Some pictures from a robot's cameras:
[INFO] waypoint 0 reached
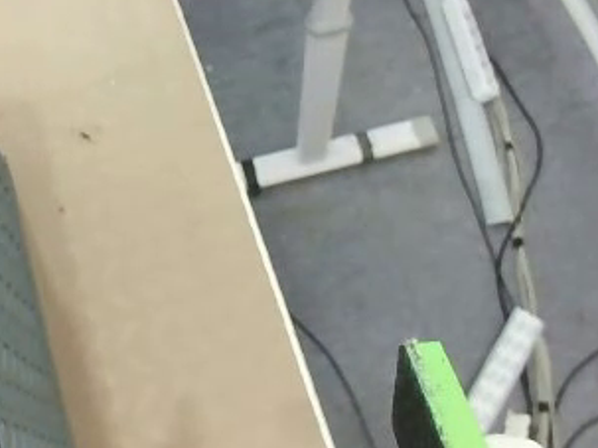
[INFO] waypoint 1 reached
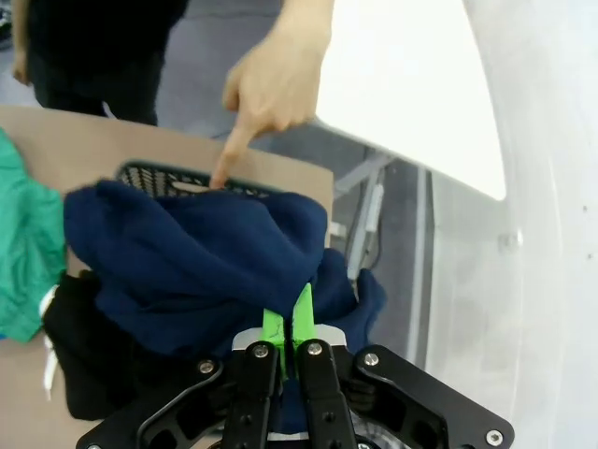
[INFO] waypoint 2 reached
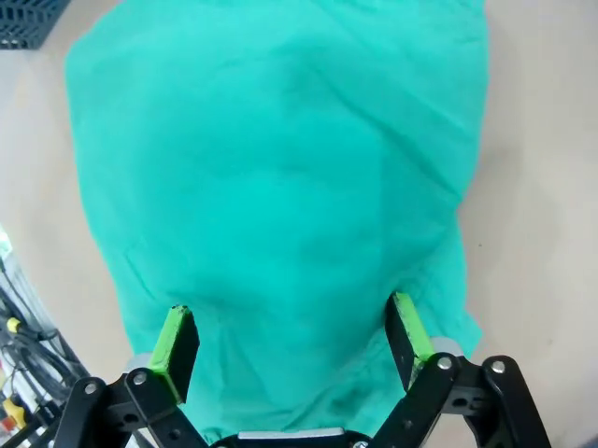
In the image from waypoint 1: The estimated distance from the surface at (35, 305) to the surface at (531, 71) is 1.90 m.
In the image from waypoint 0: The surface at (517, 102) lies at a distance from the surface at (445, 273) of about 0.42 m.
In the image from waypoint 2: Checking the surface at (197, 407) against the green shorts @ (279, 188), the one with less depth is the green shorts @ (279, 188).
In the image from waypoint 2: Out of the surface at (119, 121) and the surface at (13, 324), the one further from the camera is the surface at (13, 324).
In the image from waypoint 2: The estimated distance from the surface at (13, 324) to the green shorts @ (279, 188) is 0.78 m.
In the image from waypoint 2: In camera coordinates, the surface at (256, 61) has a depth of 0.11 m.
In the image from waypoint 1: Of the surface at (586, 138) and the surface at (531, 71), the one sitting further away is the surface at (531, 71).
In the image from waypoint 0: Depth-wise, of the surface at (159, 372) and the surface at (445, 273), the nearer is the surface at (159, 372).
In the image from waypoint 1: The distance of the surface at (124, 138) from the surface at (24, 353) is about 0.37 m.
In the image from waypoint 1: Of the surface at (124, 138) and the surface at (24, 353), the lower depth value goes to the surface at (24, 353).
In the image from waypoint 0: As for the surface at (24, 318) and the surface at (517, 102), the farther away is the surface at (517, 102).
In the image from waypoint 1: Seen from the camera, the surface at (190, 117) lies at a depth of 1.48 m.
